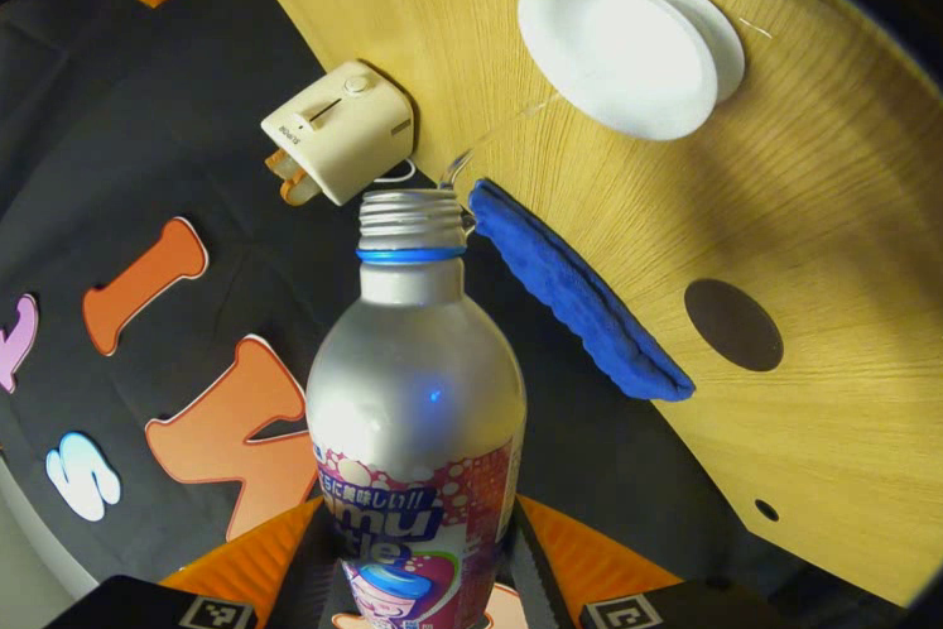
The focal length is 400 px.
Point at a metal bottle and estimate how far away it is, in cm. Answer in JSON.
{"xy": [417, 390], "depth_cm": 8.9}
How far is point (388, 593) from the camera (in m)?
0.108
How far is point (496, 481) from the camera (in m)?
0.100
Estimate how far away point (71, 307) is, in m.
0.560
